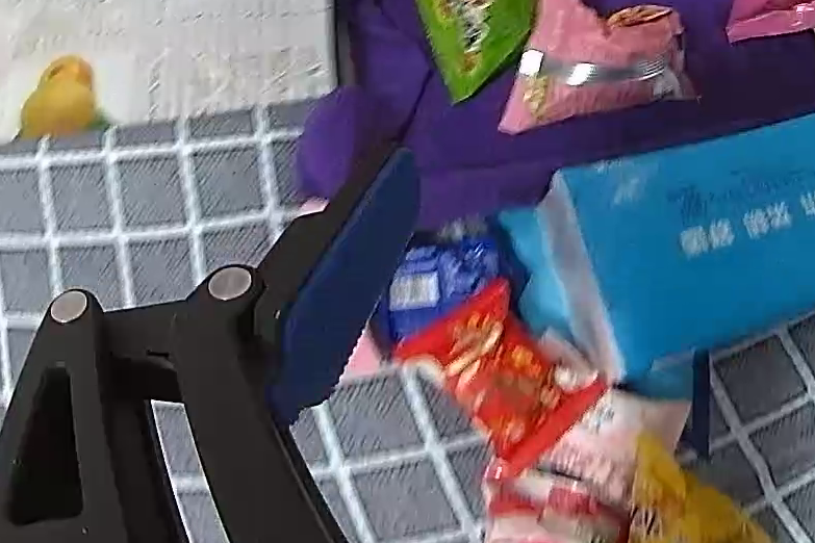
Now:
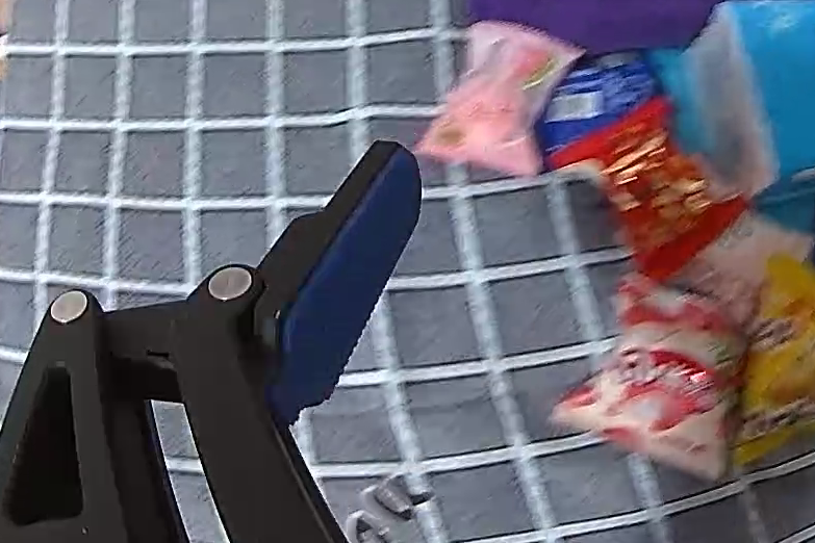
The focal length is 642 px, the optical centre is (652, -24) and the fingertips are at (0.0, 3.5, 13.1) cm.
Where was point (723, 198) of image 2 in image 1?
[578, 386]
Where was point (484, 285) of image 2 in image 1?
[350, 477]
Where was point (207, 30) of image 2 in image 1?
[58, 222]
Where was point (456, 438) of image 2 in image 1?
out of view
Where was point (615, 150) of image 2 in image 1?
[454, 346]
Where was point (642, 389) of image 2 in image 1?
out of view
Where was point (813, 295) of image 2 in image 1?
[677, 492]
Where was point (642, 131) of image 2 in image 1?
[480, 324]
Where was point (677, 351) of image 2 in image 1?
[546, 542]
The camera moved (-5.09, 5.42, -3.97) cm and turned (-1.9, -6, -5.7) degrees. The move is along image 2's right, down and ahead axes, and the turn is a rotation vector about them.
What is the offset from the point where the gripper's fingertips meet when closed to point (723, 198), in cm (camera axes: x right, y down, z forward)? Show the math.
Same point in image 1: (578, 386)
Lens distortion: too large to triangulate
Depth ≈ 25.5 cm
Right of the camera ≈ 3.0 cm
Down from the camera ≈ 9.2 cm
Offset = (right, down, depth) − fingertips = (3.0, 9.2, 25.5) − (0.0, 3.5, 13.1) = (3.0, 5.7, 12.4) cm
Is that point where the fingertips would close? no
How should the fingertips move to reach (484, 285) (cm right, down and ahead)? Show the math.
Same point in image 1: (350, 477)
Lens distortion: too large to triangulate
Depth ≈ 23.3 cm
Right of the camera ≈ -6.8 cm
Down from the camera ≈ 12.6 cm
Offset = (right, down, depth) − fingertips = (-6.8, 12.6, 23.3) − (0.0, 3.5, 13.1) = (-6.8, 9.1, 10.2) cm
Is that point where the fingertips would close? no
